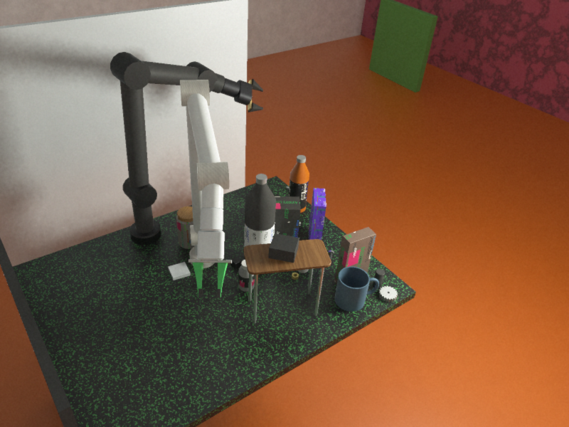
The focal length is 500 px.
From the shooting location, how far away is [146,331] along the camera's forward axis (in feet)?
4.288

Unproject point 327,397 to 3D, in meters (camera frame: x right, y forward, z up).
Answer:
(0.167, 1.936, -0.714)

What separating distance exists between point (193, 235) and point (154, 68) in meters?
0.468

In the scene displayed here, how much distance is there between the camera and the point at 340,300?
55.18 inches

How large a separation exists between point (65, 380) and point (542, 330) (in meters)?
2.022

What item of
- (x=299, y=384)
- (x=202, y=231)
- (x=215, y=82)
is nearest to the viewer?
(x=202, y=231)

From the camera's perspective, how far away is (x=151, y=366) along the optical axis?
1.226 meters

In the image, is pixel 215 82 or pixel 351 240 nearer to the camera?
pixel 351 240

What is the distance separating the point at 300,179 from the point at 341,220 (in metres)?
1.196

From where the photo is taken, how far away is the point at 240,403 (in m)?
1.892

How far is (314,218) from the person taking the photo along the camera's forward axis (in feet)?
5.031

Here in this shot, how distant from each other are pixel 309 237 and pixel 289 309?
12.32 inches

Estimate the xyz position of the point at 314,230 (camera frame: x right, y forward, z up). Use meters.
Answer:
(0.093, 1.563, -0.055)

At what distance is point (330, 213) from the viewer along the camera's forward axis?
2.870 m

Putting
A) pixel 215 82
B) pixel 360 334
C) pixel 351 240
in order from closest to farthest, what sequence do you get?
pixel 351 240
pixel 215 82
pixel 360 334

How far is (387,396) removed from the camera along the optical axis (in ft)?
6.422

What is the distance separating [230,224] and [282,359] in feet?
1.837

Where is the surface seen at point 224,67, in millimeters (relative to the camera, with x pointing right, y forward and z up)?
(-220, 1821, 531)

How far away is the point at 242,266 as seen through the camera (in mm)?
1398

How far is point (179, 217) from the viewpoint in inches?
58.99

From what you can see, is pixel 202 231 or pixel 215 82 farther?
pixel 215 82

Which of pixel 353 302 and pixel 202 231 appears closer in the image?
pixel 202 231

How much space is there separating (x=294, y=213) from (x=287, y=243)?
0.259 metres
